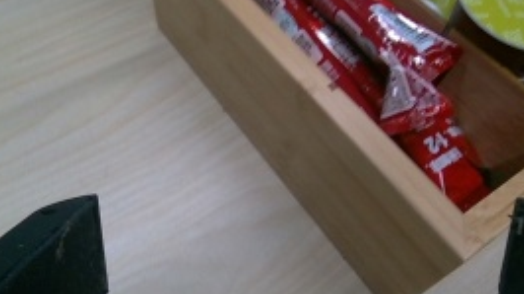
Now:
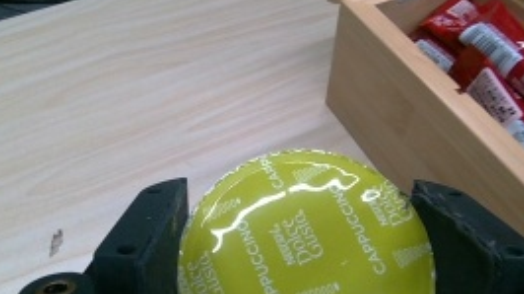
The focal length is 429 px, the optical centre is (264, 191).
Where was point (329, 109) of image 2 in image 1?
[161, 31]
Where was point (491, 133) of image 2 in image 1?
[258, 24]
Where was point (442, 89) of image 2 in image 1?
out of view
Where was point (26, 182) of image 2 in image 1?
out of view
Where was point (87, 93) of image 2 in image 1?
out of view
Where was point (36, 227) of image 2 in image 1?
out of view
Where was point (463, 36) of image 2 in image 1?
out of view
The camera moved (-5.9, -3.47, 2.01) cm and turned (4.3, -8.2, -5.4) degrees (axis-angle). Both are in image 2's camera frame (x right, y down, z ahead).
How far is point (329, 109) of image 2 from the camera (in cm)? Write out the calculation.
Match in image 1: (161, 31)
Lens distortion: small
Without the rotation = (161, 31) rotated by (-4.3, 8.2, 5.4) degrees = (239, 64)
Shift in x = 239 - 329 = -90 px
Pixels from centre = 239 - 264 = -25 px
Depth = (focal length * move right - pixels from centre * move ahead) / shift = (429 * (-5.9) - (-25) * 2.01) / (-90) = (-2531.1 - (-50.25)) / (-90) = -2480.85 / (-90) = 27.6 cm
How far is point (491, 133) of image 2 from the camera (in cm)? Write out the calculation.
Match in image 1: (258, 24)
Lens distortion: small
Without the rotation = (258, 24) rotated by (-4.3, 8.2, 5.4) degrees = (333, 62)
Shift in x = 333 - 491 = -158 px
Pixels from centre = 333 - 264 = 69 px
Depth = (focal length * move right - pixels from centre * move ahead) / shift = (429 * (-5.9) - 69 * 2.01) / (-158) = (-2531.1 - 138.69) / (-158) = -2669.79 / (-158) = 16.9 cm
